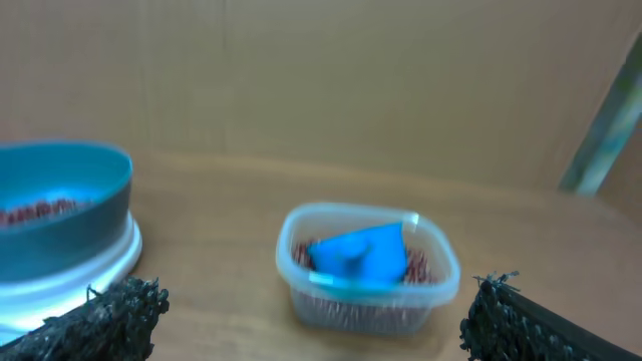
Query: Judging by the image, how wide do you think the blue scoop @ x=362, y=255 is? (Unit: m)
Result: 0.039m.
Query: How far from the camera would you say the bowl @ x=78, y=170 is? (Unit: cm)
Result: 36.1cm.
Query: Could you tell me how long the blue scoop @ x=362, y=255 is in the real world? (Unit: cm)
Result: 7.8cm.
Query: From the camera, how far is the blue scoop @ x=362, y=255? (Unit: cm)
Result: 26.0cm.
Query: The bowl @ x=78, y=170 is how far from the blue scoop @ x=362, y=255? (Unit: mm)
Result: 328mm.
